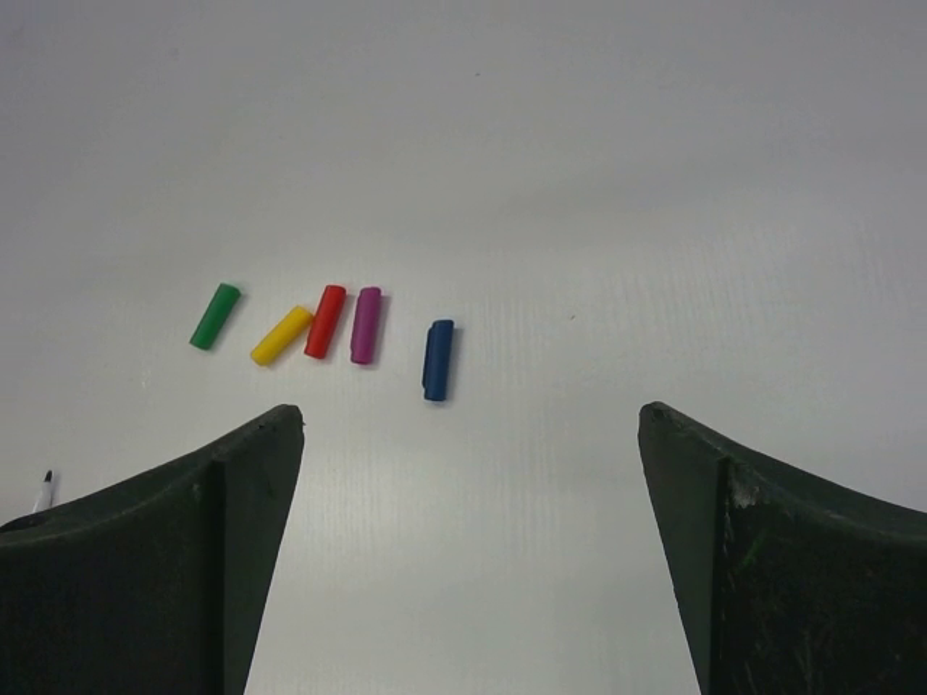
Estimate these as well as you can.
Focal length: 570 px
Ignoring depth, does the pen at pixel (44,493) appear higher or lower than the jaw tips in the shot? The pen at pixel (44,493) is lower in the shot.
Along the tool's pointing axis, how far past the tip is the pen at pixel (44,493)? It's 6.8 centimetres.
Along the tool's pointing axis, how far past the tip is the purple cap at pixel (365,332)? It's 12.0 centimetres.
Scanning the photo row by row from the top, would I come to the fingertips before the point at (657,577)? Yes.
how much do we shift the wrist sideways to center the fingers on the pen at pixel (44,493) Probably 26.1 centimetres left.
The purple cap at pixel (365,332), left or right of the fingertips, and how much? For the purple cap at pixel (365,332): 5.6 centimetres left.
